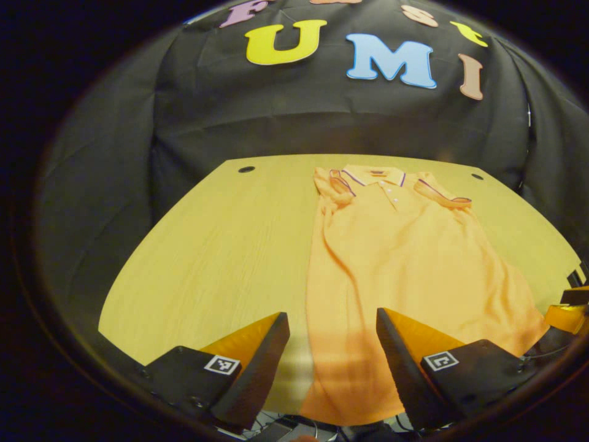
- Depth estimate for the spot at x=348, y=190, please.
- ~37.3 cm
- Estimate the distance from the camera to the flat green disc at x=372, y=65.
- no flat green disc in this image
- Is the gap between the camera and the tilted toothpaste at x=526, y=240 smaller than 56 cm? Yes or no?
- tilted toothpaste not visible
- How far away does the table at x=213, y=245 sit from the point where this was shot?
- ~32.5 cm
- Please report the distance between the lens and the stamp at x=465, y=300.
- not in this picture
